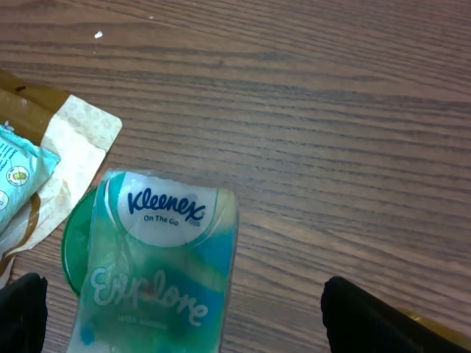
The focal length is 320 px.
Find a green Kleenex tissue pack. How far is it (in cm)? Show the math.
Location: (151, 259)
Edges: (88, 258), (230, 283)
Apparent size = √((230 − 88)² + (283 − 258)²) = 144 px
Actual size ≈ 5.1 cm
Depth = focal length × actual size ÷ apparent size = 320 × 5.1 ÷ 144 = 11.3 cm
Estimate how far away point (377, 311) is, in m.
0.07
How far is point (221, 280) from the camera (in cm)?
11.3
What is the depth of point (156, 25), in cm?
24.3
